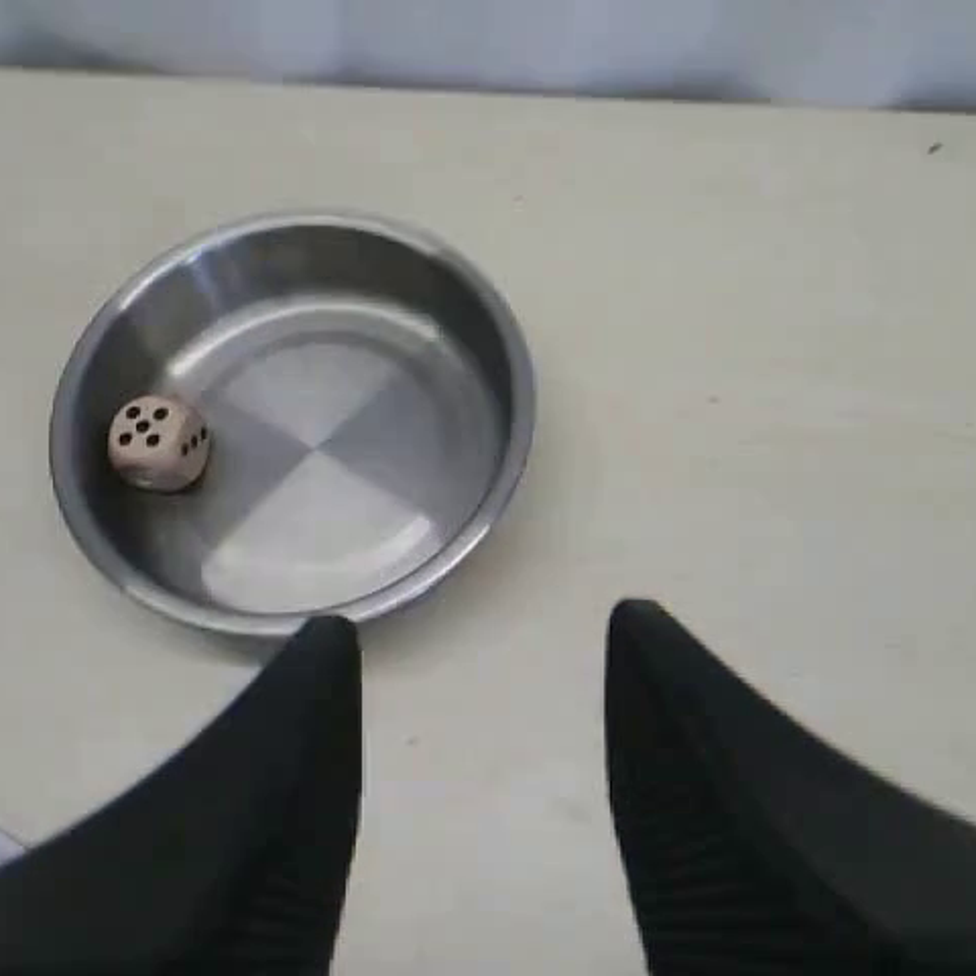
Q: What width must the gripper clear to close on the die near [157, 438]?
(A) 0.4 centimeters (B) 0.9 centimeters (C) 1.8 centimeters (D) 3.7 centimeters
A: D
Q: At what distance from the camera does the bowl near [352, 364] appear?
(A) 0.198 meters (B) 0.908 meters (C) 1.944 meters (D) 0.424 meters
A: D
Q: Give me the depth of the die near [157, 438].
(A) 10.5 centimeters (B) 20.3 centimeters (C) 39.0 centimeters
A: C
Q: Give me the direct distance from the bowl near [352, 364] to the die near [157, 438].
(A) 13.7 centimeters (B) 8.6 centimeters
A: B
